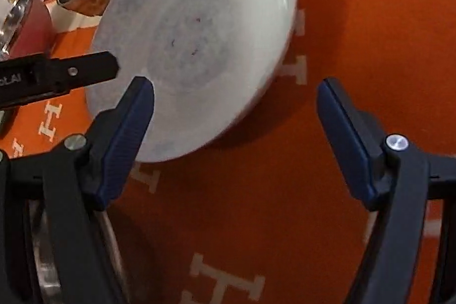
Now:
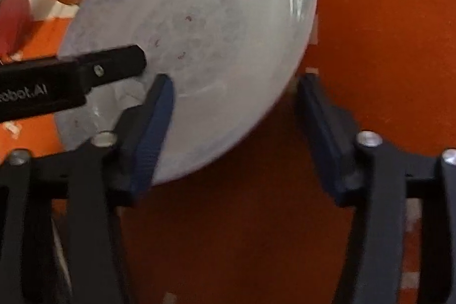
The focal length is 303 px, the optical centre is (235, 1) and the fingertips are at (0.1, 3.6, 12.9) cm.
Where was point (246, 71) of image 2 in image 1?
[246, 61]
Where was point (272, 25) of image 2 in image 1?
[265, 21]
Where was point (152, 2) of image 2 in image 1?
[166, 7]
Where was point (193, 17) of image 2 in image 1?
[202, 18]
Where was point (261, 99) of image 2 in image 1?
[256, 84]
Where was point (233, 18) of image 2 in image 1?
[235, 17]
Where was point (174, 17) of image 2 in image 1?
[186, 19]
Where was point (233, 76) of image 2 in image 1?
[236, 66]
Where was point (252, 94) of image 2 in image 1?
[250, 81]
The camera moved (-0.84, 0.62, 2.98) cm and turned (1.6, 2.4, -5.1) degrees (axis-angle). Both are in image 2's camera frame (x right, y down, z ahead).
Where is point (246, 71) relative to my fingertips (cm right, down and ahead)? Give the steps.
Same point in image 1: (246, 61)
Lens distortion: small
Without the rotation = (246, 61) rotated by (-1.6, -2.4, 5.1) degrees = (228, 70)
Shift in x = 228 − 246 = -18 px
Pixels from centre = 228 − 235 = -7 px
Depth = (focal length × move right − pixels from centre × move ahead) ÷ shift = (303 × (-0.84) − (-7) × 2.98) ÷ (-18) = (-254.52 − (-20.86)) ÷ (-18) = -233.66 ÷ (-18) = 13.0 cm
Right of the camera = (x − centre x) × depth ÷ focal length = (246 − 235) × 13.0 ÷ 303 = 0.5 cm
Down from the camera = (y − centre y) × depth ÷ focal length = (71 − 1) × 13.0 ÷ 303 = 3.0 cm
Offset = (right, down, depth) − fingertips = (0.5, 3.0, 13.0) − (0.1, 3.6, 12.9) = (0.4, -0.6, 0.1) cm
Between the fingers? yes
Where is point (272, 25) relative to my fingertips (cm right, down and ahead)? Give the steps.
Same point in image 1: (265, 21)
Lens distortion: small
Without the rotation = (265, 21) rotated by (-1.6, -2.4, 5.1) degrees = (250, 31)
Shift in x = 250 − 272 = -22 px
Pixels from centre = 250 − 235 = 15 px
Depth = (focal length × move right − pixels from centre × move ahead) ÷ shift = (303 × (-0.84) − 15 × 2.98) ÷ (-22) = (-254.52 − 44.7) ÷ (-22) = -299.22 ÷ (-22) = 13.6 cm
Right of the camera = (x − centre x) × depth ÷ focal length = (272 − 235) × 13.6 ÷ 303 = 1.7 cm
Down from the camera = (y − centre y) × depth ÷ focal length = (25 − 1) × 13.6 ÷ 303 = 1.1 cm
Offset = (right, down, depth) − fingertips = (1.7, 1.1, 13.6) − (0.1, 3.6, 12.9) = (1.6, -2.5, 0.7) cm
Between the fingers? no
